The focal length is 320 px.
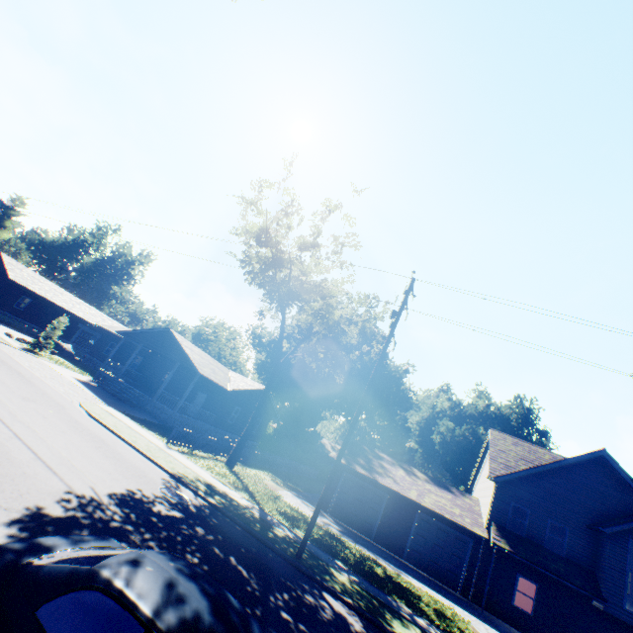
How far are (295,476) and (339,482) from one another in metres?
13.2

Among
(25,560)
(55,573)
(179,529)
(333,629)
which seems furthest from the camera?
(179,529)

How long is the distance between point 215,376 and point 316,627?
22.4 m

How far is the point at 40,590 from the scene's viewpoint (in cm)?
294

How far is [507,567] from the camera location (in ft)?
61.3

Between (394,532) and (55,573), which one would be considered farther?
(394,532)

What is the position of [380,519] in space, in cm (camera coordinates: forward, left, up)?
(2152, -434, -1382)

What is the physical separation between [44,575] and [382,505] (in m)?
22.8

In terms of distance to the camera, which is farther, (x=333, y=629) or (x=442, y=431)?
(x=442, y=431)

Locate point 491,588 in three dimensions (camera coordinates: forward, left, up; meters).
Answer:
(18.42, -10.16, -15.86)

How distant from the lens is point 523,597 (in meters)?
24.8

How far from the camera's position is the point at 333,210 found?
64.2ft

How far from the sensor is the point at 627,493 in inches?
742

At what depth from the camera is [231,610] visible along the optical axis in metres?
3.39

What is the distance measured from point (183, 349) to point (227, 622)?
25355 millimetres

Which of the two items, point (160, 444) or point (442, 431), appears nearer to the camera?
point (160, 444)

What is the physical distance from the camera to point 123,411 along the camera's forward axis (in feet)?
67.7

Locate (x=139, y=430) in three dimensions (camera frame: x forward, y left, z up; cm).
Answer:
(1734, 967, -626)

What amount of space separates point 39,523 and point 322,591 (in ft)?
25.5

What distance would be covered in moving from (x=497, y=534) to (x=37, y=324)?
51.3 metres

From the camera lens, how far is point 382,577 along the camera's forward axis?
13.9m

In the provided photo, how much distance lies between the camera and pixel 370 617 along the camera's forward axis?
9.15 metres

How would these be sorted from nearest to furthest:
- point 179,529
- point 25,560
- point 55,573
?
1. point 55,573
2. point 25,560
3. point 179,529
